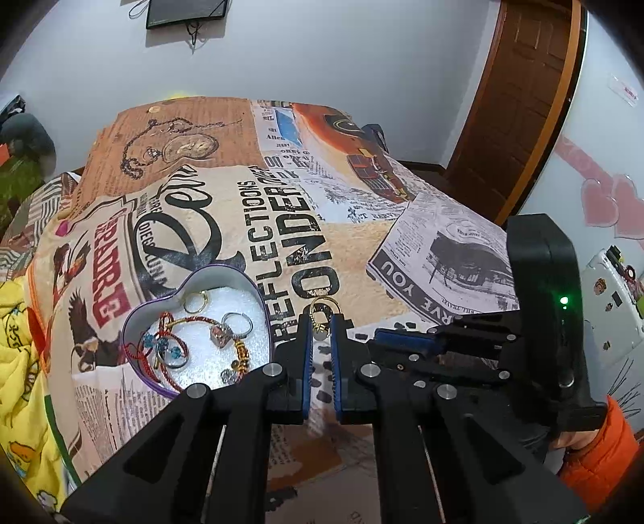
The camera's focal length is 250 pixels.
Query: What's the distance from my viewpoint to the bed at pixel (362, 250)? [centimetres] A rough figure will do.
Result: 24cm.
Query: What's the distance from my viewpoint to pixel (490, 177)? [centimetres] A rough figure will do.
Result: 154cm.
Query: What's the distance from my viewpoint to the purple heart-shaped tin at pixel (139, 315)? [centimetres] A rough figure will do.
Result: 12cm.
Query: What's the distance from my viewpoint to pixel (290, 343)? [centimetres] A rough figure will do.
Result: 10cm.
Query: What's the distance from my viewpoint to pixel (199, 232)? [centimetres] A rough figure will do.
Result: 21cm.
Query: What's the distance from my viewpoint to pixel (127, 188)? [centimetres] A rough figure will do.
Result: 33cm.
